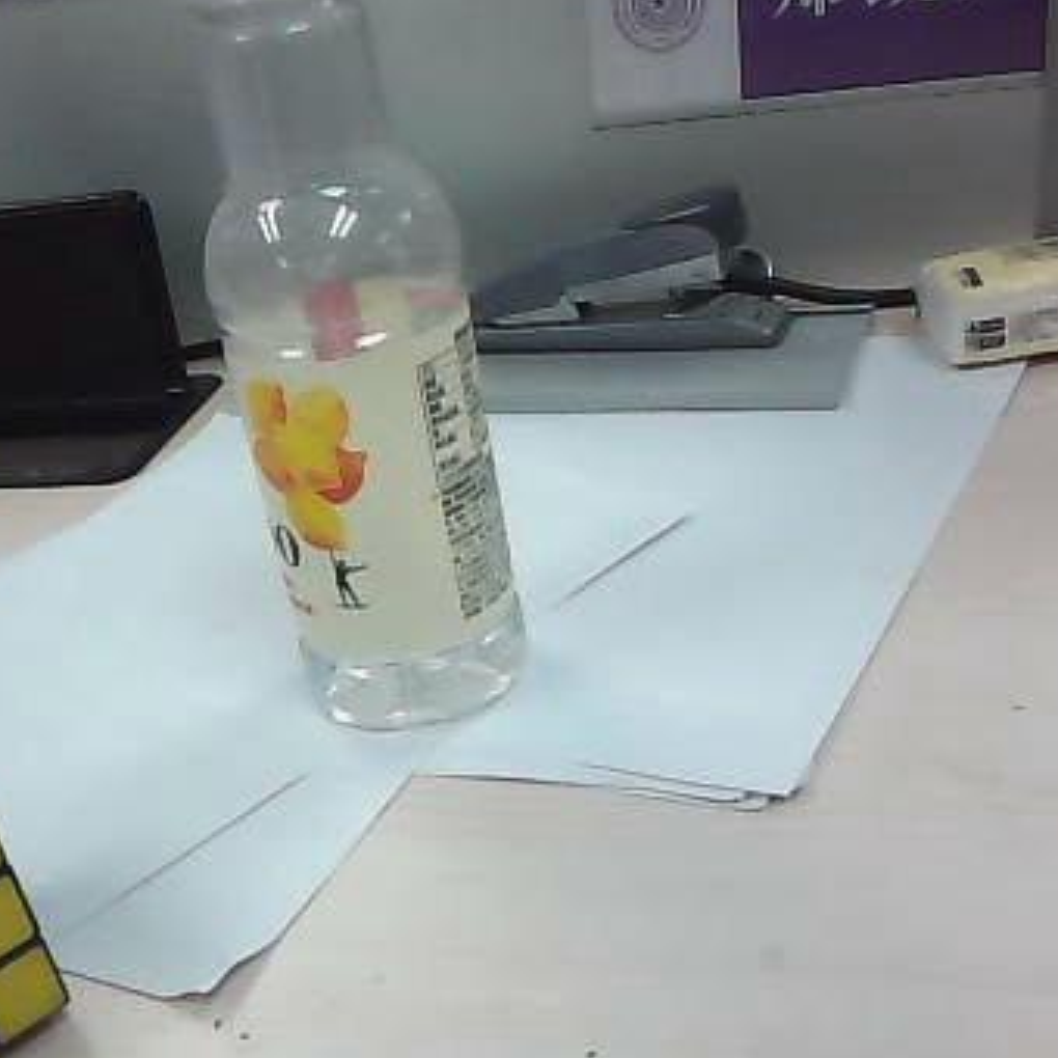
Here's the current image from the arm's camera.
If the arm drove the camera straight at either of the bottle at pixel (331, 250) or the stapler at the same speed, which would leave less time to stop before impact? Return JSON. -> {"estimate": "the bottle"}
With the gripper at the image centre, which of its sides is more likely to bump the bottle at pixel (331, 250), left or right? Return JSON. -> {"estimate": "left"}
If a spotlight sweeping sideways lit the stapler first and then the bottle at pixel (331, 250), which way was it moving, left or right? Return JSON. -> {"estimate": "left"}
Suppose we store range-from-camera for the stapler and the bottle at pixel (331, 250). Which gets the minimum of the two ranges, the bottle at pixel (331, 250) or the stapler? Return JSON. -> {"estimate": "the bottle"}
